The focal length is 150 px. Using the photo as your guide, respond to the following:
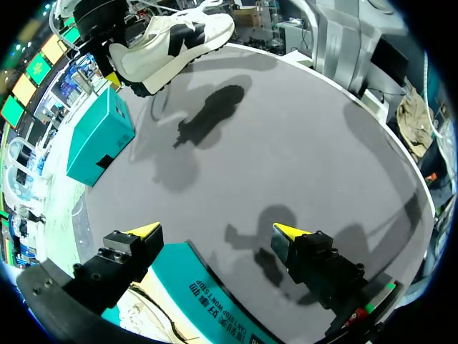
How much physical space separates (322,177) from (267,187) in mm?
123

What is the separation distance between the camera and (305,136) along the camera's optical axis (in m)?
0.309

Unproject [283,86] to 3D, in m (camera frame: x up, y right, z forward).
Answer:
(0.264, 0.183, 0.386)

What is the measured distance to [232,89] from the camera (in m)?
0.423

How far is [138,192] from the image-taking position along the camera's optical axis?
364 mm

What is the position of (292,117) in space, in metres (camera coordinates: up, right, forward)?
(0.135, 0.173, 0.336)

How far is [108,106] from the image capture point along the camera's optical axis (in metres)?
0.363

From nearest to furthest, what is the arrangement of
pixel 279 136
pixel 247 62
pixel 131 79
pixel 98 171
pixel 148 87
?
pixel 131 79
pixel 148 87
pixel 279 136
pixel 98 171
pixel 247 62

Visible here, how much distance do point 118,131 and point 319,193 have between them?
583 mm

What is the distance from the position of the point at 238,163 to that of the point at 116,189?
38.7 cm

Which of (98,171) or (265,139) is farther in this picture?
(98,171)

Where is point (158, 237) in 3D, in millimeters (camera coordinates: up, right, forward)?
(-48, -48, 96)

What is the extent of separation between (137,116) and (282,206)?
590 millimetres

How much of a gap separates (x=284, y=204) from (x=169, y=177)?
0.268 meters

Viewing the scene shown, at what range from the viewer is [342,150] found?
27.3cm

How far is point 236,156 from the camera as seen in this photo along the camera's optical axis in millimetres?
333

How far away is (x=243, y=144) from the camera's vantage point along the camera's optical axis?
0.340m

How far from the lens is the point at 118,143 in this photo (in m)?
0.425

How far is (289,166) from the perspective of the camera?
295mm

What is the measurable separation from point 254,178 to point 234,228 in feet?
0.353

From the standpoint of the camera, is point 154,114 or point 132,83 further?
point 154,114

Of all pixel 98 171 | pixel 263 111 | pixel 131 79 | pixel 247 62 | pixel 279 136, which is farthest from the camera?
pixel 247 62

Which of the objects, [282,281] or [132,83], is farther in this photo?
[282,281]
